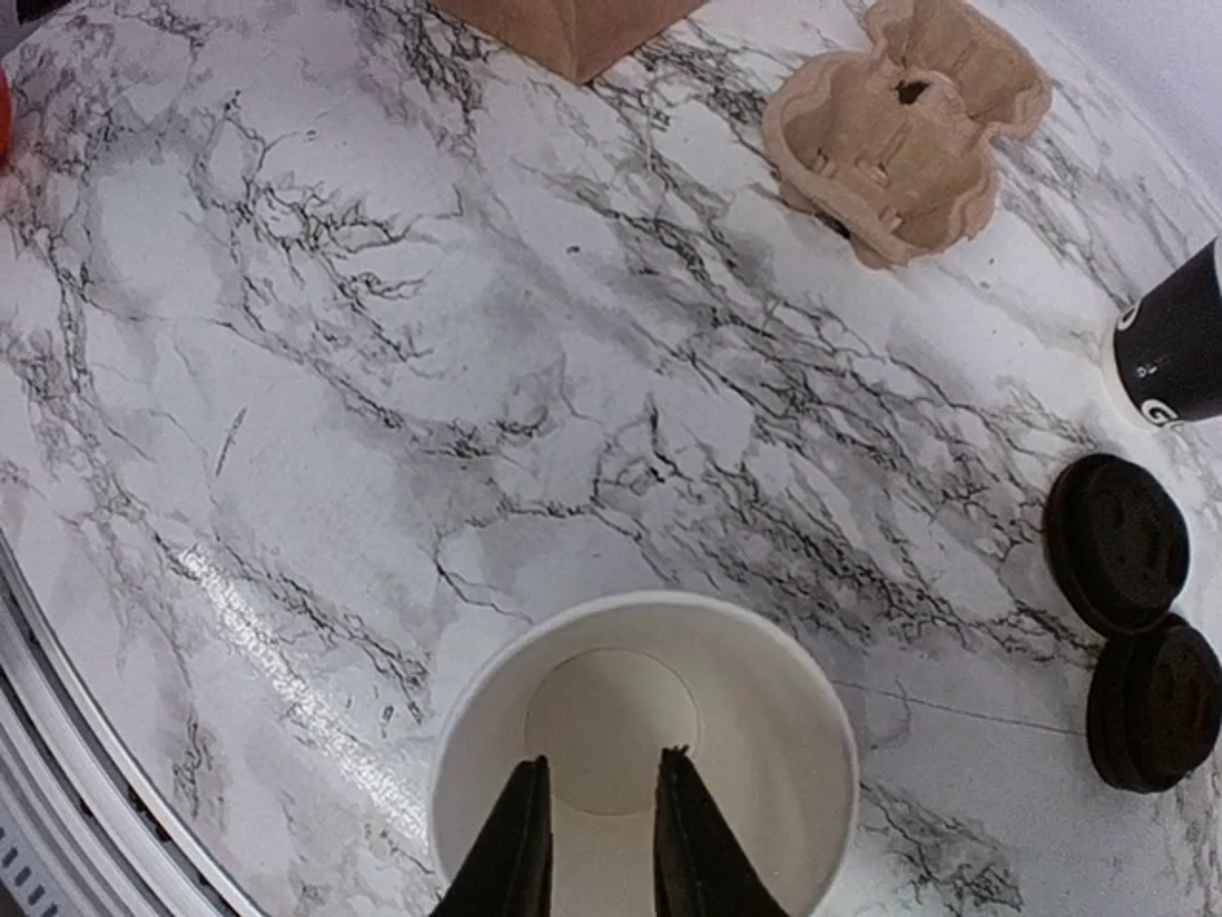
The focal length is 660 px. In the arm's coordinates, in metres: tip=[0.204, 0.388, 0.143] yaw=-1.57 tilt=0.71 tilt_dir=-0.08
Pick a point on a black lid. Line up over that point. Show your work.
Black lid: at (1114, 526)
Where the gripper would land: (573, 696)
Error right in the image ≈ 0.236 m
Error up in the image ≈ 0.051 m
Image right, in the arm's axes = (cos(yaw), sin(yaw)) = (cos(-1.57), sin(-1.57)) = (0.001, -1.000)
Image up, in the arm's axes = (-sin(yaw), cos(yaw)) = (1.000, 0.001)
Move = error right × image right + error up × image up = 0.236 × (0.001, -1.000) + 0.051 × (1.000, 0.001) = (0.051, -0.236) m
Goal = tip + move = (0.204, 0.388) + (0.051, -0.236) = (0.255, 0.152) m
Distance to move = √(0.051² + (-0.236)²) = 0.241 m
Lined up to begin with (within 0.02 m)? 0.241 ≥ 0.02, so no
